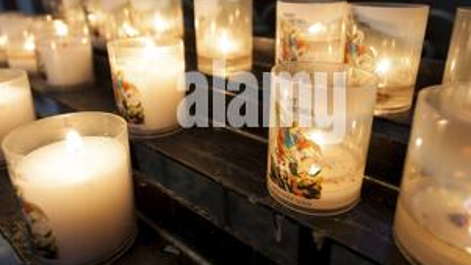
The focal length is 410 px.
| direct distance the blurred candle in background at 388,49–the white wax candle at 465,237 | 10.5 cm |
| the surface at 379,43 distance to camera | 21.8 cm |
| distant one of the white wax candle at 465,237, the blurred candle in background at 388,49 | the blurred candle in background |
| viewer distance to the surface at 5,196 | 22.7 cm |
